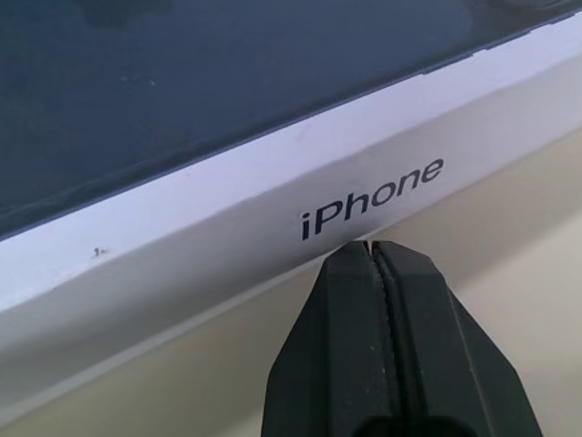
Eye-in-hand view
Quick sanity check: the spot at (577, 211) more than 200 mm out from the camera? No.
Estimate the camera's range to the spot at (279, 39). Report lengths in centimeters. Roughly 9.1 cm.
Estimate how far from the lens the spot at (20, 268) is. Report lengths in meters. 0.067 m from the camera.
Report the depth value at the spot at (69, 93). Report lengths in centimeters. That's 8.3 cm.
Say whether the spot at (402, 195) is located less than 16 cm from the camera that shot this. Yes.
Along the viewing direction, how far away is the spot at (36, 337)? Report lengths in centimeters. About 7.3 cm.
